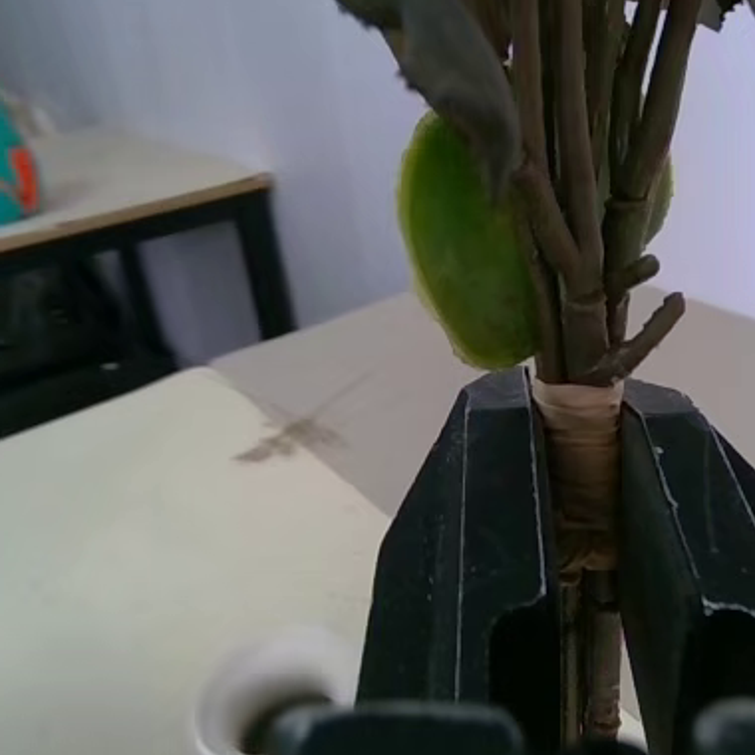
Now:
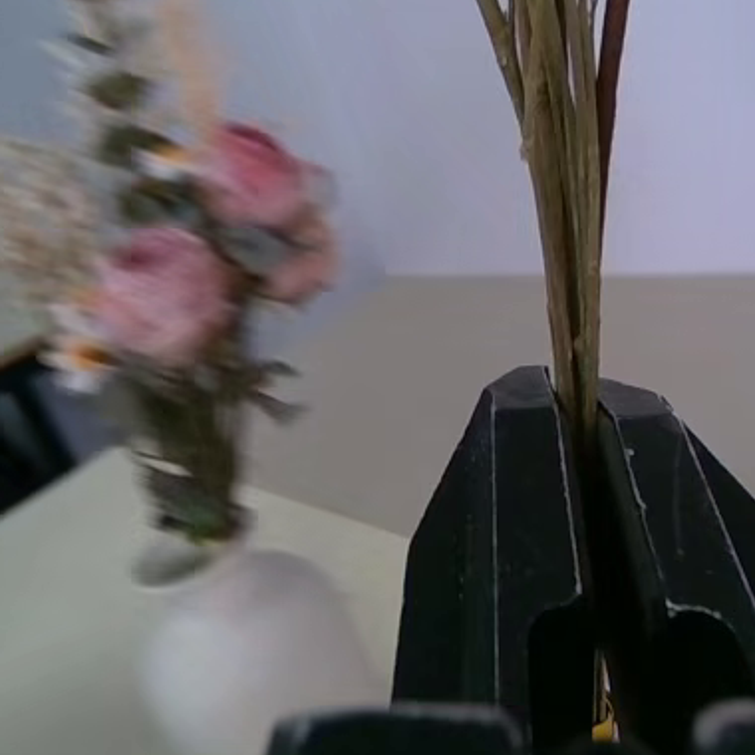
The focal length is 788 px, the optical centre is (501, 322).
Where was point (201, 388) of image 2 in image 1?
moved
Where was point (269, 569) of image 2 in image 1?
hidden
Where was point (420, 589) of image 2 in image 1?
on the gripper
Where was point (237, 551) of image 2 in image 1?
hidden
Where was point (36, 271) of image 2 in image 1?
moved
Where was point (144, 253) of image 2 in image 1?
moved
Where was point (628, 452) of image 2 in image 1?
on the gripper
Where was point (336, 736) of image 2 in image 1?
on the gripper
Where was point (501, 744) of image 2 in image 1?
on the gripper
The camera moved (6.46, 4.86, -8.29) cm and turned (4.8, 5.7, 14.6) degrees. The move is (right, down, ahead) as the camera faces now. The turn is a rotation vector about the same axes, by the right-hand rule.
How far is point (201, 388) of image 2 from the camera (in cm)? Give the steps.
Match in image 1: it moved, so can't triangulate
Depth ≈ 25.8 cm
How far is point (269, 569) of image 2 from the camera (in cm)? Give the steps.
Match in image 1: hidden, so can't triangulate
Depth ≈ 28.4 cm
